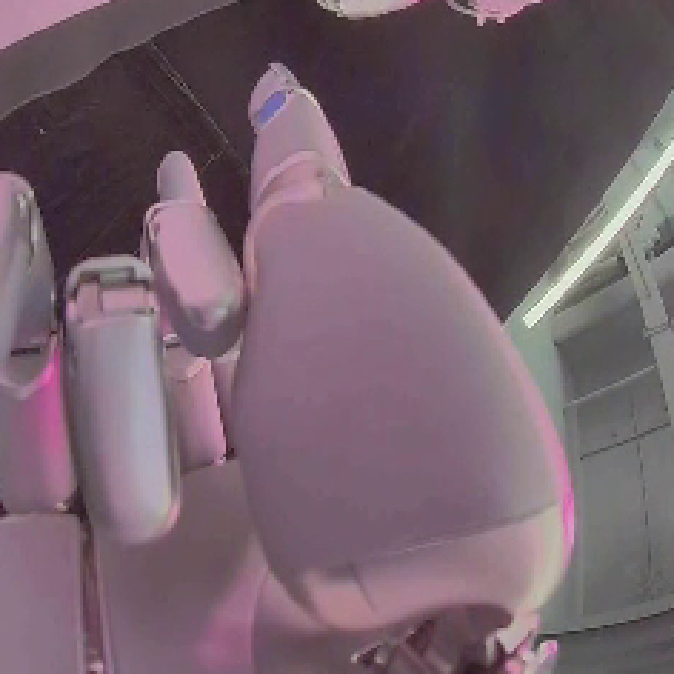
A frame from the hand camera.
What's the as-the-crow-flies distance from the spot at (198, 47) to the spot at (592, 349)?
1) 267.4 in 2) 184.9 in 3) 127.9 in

3)

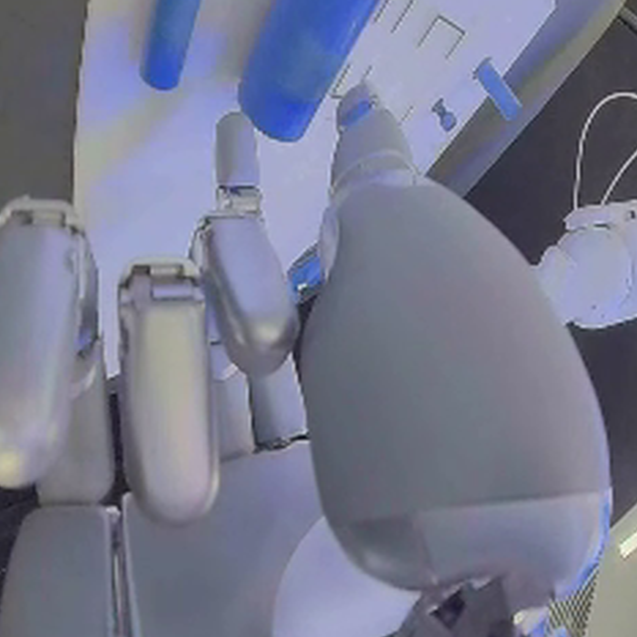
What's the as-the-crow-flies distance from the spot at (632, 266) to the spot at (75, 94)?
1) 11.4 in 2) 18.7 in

2)

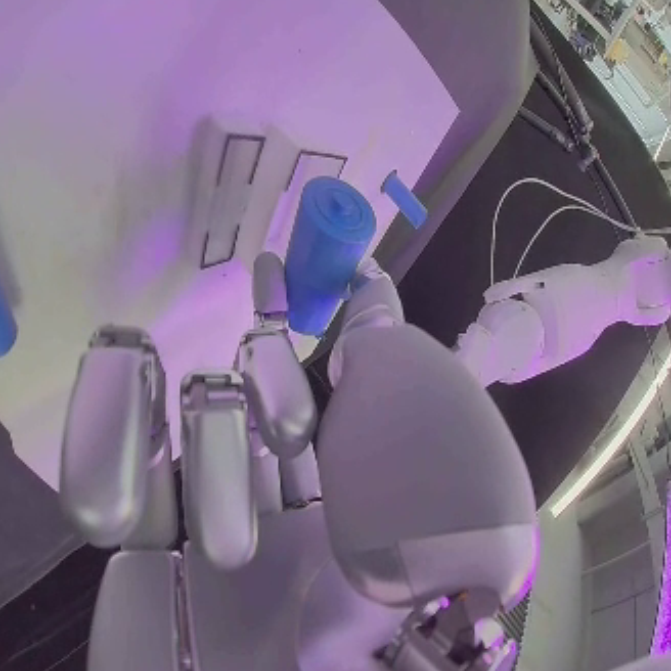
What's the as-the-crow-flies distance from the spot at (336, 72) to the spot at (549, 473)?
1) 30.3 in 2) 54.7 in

2)

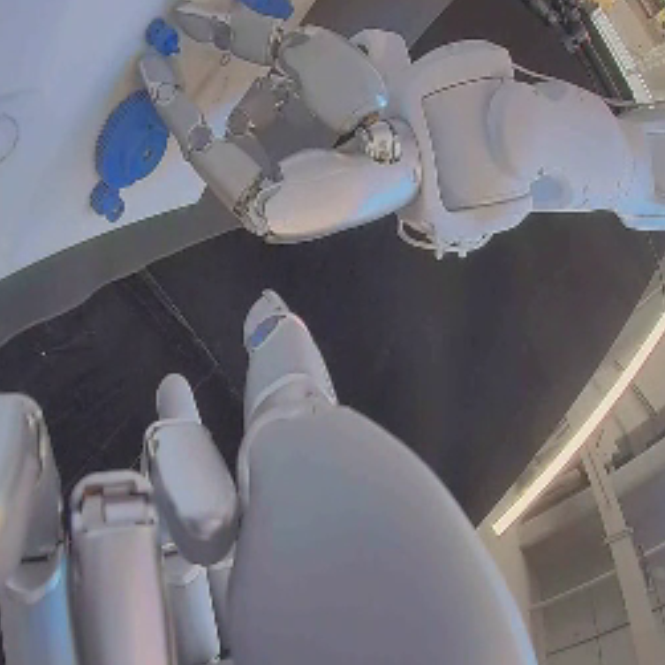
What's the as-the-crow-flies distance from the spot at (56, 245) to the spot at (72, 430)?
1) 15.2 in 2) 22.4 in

2)

